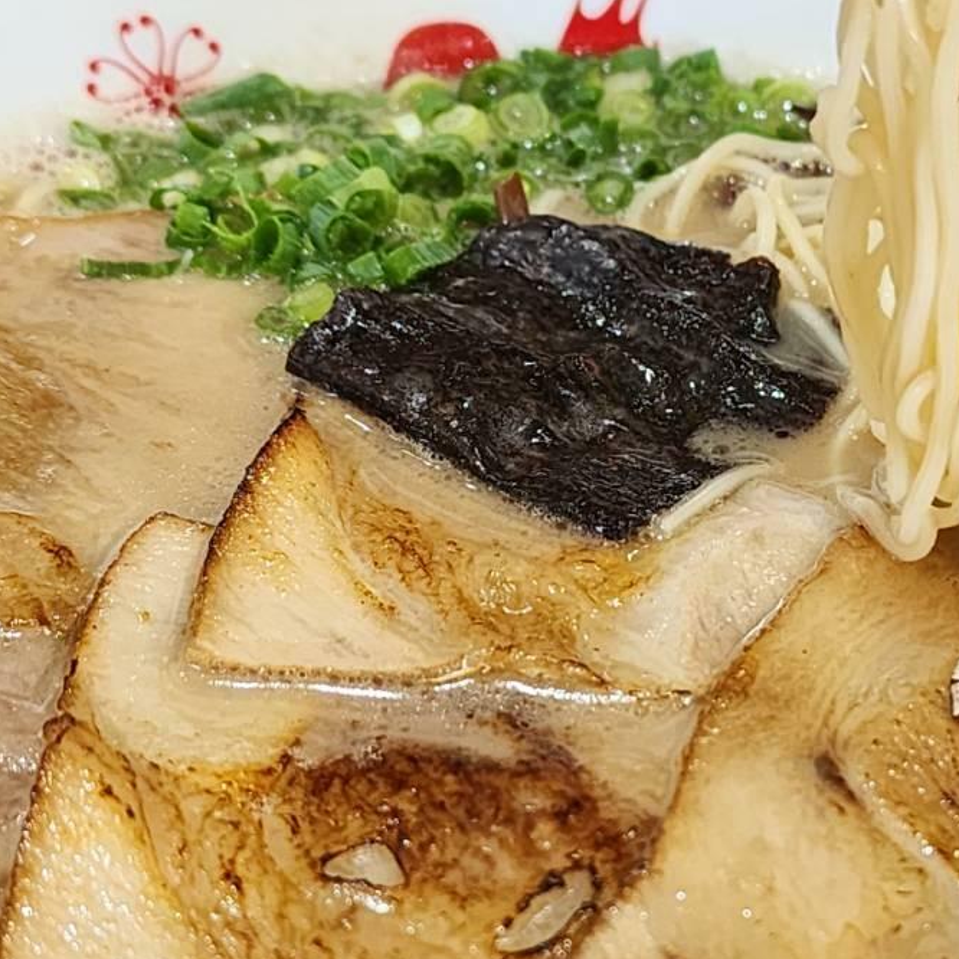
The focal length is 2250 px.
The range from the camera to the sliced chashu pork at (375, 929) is 7.0 in.
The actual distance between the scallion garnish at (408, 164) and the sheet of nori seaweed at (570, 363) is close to 1.8 in.
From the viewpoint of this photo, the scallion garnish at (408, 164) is 10.3 in away.
